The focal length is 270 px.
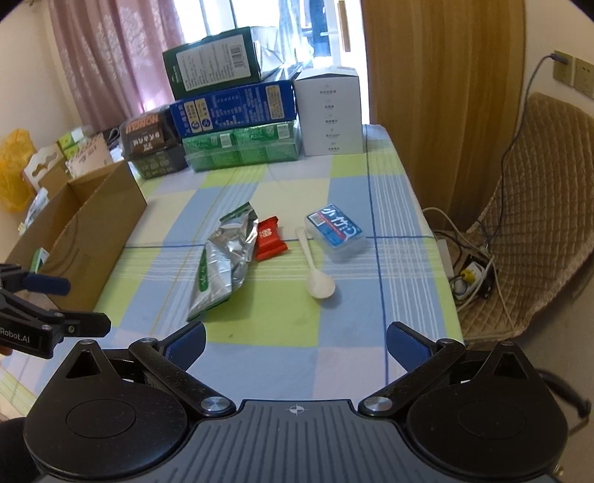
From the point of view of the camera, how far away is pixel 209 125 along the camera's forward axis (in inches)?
21.19

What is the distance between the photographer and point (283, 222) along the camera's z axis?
0.447 meters

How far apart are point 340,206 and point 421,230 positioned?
0.140m

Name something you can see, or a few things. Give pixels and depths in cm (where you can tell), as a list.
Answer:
- tan curtain [441,93]: 58.5 cm
- power strip [469,275]: 59.6 cm
- yellow bag [13,171]

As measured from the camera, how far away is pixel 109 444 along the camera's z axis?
0.036 meters

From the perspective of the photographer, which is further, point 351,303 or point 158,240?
point 158,240

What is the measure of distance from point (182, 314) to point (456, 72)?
837 millimetres

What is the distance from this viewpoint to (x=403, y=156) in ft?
2.443

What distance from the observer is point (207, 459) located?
0.039 m

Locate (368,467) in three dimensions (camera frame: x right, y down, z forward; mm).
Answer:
(13, 38, 39)

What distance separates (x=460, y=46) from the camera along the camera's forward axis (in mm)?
473

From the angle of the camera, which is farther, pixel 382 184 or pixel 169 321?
pixel 382 184

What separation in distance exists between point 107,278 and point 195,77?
1.407 feet

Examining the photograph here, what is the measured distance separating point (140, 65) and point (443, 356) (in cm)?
188.1

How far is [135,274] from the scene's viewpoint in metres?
0.418

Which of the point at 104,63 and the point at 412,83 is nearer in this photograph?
the point at 412,83

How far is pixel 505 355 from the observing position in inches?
2.62

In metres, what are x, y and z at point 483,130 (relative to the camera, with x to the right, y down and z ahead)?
(0.566, -0.381, 0.637)
